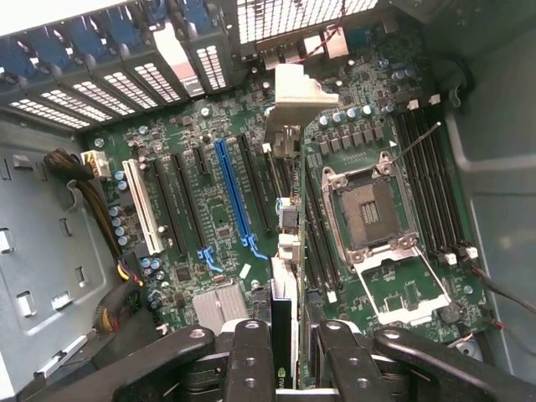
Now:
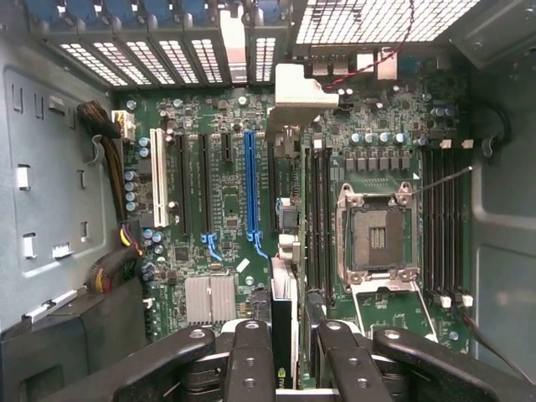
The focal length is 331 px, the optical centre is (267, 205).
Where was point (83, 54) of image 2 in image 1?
[35, 106]
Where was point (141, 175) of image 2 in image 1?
[126, 208]
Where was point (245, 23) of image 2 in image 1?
[180, 38]
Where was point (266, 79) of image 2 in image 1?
[222, 85]
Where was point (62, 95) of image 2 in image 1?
[25, 152]
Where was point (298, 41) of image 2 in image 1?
[242, 41]
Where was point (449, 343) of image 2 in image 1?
[465, 298]
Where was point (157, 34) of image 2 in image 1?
[99, 71]
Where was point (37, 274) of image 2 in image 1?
[40, 329]
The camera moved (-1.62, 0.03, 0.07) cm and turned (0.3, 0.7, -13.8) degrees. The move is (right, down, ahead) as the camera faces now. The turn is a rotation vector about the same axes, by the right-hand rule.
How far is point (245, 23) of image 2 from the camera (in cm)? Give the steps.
In image 1: (180, 38)
Lens distortion: small
With the camera's turn undone = (180, 38) rotated by (-0.3, -0.7, 13.8) degrees = (218, 23)
Parallax in x = 218 - 245 = -27 px
Pixels from centre = 218 - 267 = -49 px
Depth = (focal length * move right - pixels from centre * move ahead) / parallax = (331 * (-1.62) - (-49) * 0.07) / (-27) = (-536.22 - (-3.43)) / (-27) = -532.79 / (-27) = 19.7 cm
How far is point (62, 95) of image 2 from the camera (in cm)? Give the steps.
In image 1: (25, 152)
Lens distortion: small
With the camera's turn undone = (25, 152) rotated by (-0.3, -0.7, 13.8) degrees = (39, 96)
Parallax in x = 39 - 62 = -23 px
Pixels from centre = 39 - 267 = -228 px
Depth = (focal length * move right - pixels from centre * move ahead) / parallax = (331 * (-1.62) - (-228) * 0.07) / (-23) = (-536.22 - (-15.96)) / (-23) = -520.26 / (-23) = 22.6 cm
